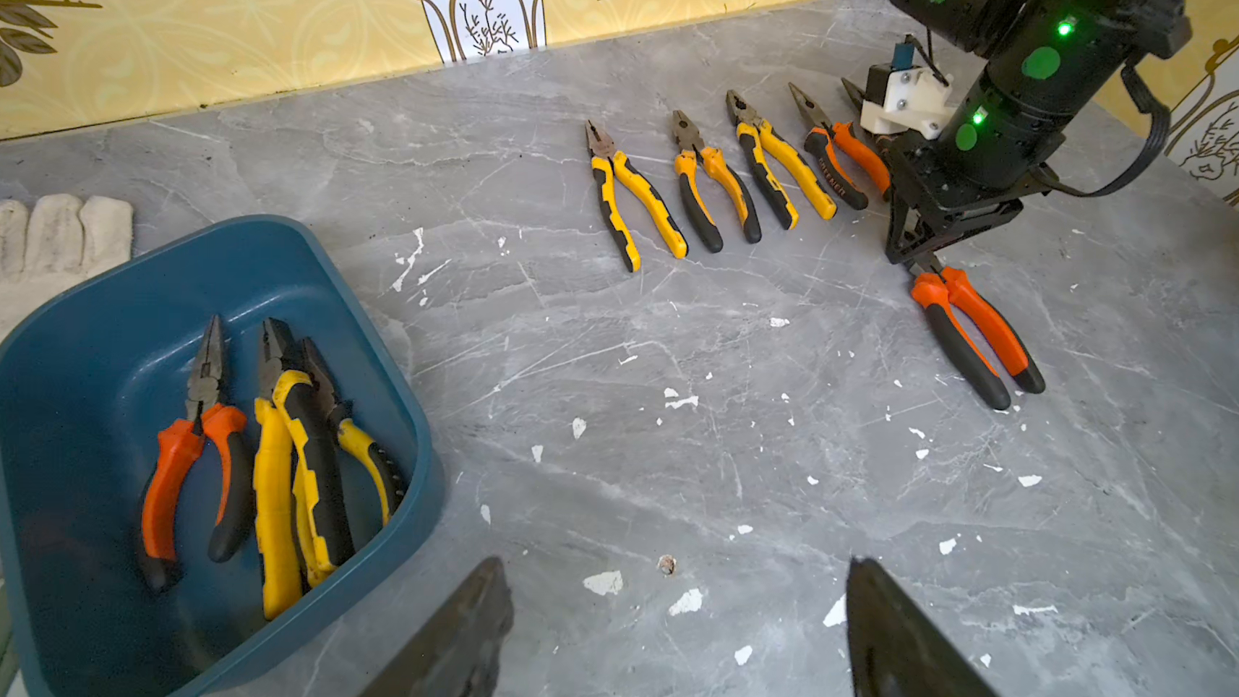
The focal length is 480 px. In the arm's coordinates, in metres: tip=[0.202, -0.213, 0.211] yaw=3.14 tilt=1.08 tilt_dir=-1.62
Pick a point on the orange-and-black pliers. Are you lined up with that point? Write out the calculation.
Orange-and-black pliers: pixel (978, 315)
Where the gripper would land if it went straight down: (642, 640)
Offset right in the picture ≈ 0.248 m
Offset up in the picture ≈ 0.192 m
Picture right, in the arm's axes = (cos(yaw), sin(yaw)) = (cos(3.14), sin(3.14)) = (-1.000, 0.002)
Picture up, in the arm's axes = (-sin(yaw), cos(yaw)) = (-0.002, -1.000)
Move = offset right × picture right + offset up × picture up = 0.248 × (-1.000, 0.002) + 0.192 × (-0.002, -1.000) = (-0.248, -0.192) m
Target = tip + move = (0.202, -0.213) + (-0.248, -0.192) = (-0.046, -0.405) m
Distance to move = √((-0.248)² + (-0.192)²) = 0.314 m
Lined up (within 0.02 m)? 0.314 ≥ 0.02, so no
